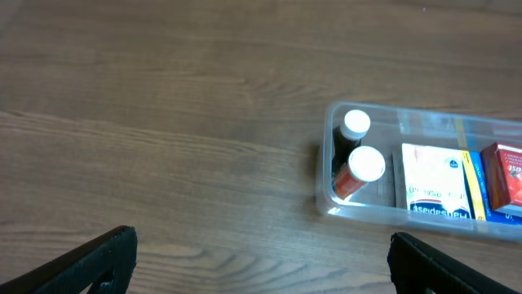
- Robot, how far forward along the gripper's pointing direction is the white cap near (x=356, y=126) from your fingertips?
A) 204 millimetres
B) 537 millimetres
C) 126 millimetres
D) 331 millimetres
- A)
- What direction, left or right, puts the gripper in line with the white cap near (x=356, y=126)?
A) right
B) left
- A)
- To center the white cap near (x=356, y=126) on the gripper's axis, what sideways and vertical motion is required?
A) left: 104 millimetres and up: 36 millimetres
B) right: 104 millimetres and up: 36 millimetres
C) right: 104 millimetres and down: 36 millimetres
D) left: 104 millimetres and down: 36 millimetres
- C)
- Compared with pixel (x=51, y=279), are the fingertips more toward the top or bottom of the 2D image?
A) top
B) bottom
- A)
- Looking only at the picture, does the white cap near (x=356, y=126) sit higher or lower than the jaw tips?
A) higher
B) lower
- A)
